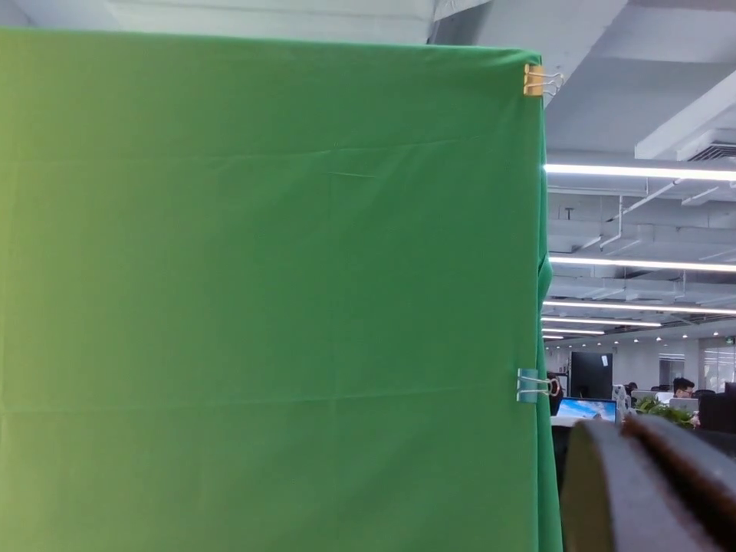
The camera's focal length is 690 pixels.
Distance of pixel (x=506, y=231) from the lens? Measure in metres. 0.632 m
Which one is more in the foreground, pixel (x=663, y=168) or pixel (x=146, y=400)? pixel (x=146, y=400)
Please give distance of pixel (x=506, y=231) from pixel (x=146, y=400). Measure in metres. 0.363 m
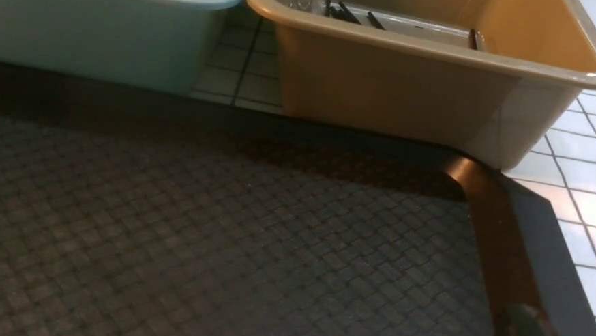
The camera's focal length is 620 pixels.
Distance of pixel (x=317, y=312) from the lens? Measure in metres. 0.290 m
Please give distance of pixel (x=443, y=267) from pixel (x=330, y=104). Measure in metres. 0.130 m
